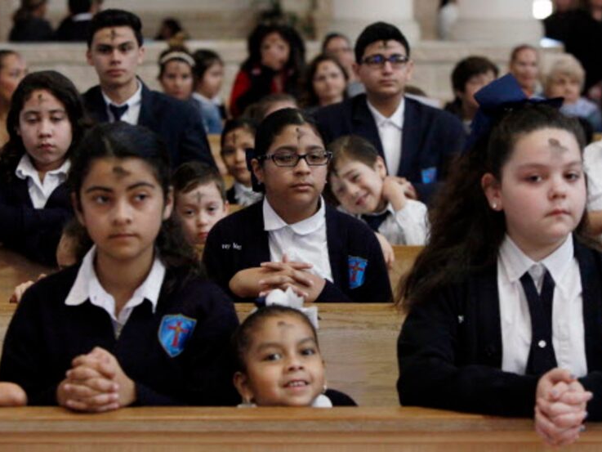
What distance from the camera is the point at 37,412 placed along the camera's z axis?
5291mm

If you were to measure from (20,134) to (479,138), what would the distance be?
11.0ft

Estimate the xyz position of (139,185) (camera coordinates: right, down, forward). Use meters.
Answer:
(-0.44, -0.11, 5.80)

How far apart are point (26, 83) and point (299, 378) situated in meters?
3.41

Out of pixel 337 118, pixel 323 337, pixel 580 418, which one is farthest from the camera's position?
pixel 337 118

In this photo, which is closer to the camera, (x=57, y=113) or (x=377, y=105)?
(x=57, y=113)

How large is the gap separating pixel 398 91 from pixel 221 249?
3633mm

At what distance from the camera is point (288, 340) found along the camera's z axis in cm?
606

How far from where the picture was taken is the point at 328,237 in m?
7.72

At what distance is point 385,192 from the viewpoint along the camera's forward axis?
9.60m

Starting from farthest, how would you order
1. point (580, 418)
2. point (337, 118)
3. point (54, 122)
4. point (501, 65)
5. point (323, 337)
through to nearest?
point (501, 65) > point (337, 118) > point (54, 122) > point (323, 337) > point (580, 418)

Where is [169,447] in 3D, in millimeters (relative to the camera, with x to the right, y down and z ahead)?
(-321, 540, 5208)

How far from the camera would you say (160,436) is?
5205 mm

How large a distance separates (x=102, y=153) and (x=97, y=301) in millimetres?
406

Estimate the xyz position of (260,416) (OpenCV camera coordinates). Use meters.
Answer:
(-0.10, 0.46, 5.20)

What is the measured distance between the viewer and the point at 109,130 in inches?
234

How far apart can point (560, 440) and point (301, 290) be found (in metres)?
2.10

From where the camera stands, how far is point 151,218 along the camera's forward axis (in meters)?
5.78

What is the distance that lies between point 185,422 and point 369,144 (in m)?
4.71

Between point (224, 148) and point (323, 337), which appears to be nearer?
point (323, 337)

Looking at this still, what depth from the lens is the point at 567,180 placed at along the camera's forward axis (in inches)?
223

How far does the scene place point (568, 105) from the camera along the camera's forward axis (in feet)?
56.1

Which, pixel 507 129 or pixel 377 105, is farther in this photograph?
pixel 377 105
